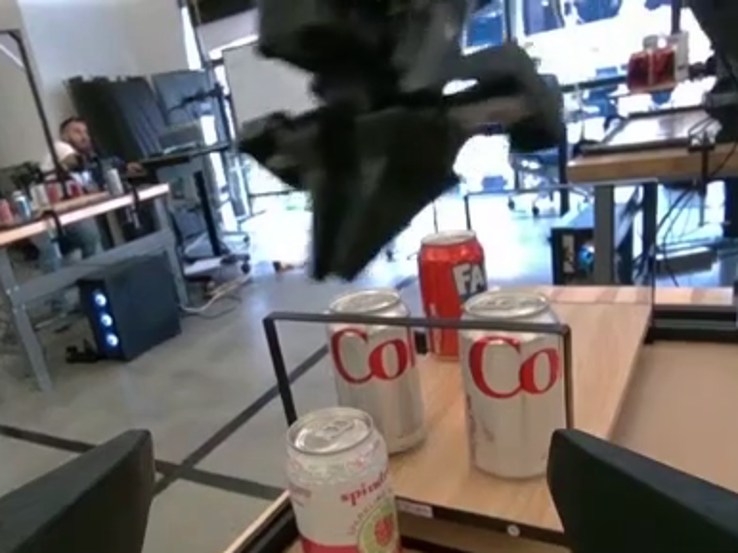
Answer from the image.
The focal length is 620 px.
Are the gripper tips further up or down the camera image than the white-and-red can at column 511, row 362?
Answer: Down.
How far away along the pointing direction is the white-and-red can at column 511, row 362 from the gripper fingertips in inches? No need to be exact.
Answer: 11 inches.
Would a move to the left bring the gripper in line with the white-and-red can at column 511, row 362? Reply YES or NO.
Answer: NO.
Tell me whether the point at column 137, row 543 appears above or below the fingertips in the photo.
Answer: Below.
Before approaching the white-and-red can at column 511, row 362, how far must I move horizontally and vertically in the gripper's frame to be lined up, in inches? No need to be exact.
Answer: 5 inches to the right and 3 inches down.
